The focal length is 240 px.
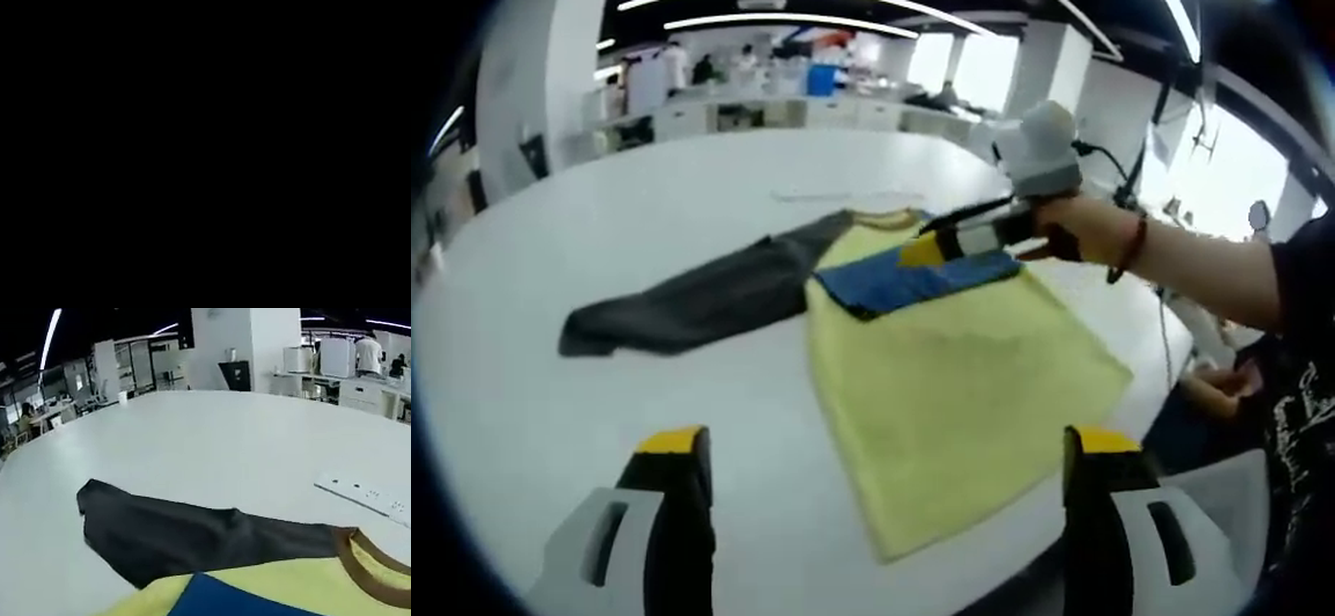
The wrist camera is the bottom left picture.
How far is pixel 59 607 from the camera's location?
186 mm

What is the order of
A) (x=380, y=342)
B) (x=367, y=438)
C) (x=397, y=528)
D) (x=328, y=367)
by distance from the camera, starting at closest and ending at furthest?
(x=397, y=528), (x=367, y=438), (x=328, y=367), (x=380, y=342)

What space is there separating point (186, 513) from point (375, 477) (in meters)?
0.305

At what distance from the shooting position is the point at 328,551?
20.6cm

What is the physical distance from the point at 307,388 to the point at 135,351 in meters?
4.561

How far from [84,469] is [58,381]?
243.20 inches

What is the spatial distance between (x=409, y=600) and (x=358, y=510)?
0.147 metres

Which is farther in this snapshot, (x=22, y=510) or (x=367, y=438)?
(x=367, y=438)

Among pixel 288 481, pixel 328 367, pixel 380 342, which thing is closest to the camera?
pixel 288 481

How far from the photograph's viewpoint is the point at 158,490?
1.224ft

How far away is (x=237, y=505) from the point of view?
0.307 metres

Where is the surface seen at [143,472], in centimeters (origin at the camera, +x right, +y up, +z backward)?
(-11.3, -1.7, -44.0)

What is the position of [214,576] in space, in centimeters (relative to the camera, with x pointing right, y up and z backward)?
(0.7, -10.4, -20.3)

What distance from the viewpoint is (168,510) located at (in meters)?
0.314

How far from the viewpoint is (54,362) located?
4934mm

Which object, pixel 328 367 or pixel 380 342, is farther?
pixel 380 342

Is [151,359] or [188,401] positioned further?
[151,359]

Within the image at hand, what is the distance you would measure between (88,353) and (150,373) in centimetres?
177.7

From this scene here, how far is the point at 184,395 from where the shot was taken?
1294 mm

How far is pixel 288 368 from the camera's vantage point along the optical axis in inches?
89.22

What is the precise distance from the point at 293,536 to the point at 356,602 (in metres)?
0.099

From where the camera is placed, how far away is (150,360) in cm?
598.9

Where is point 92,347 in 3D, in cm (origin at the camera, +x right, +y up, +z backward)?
(-287.6, 306.1, -532.4)
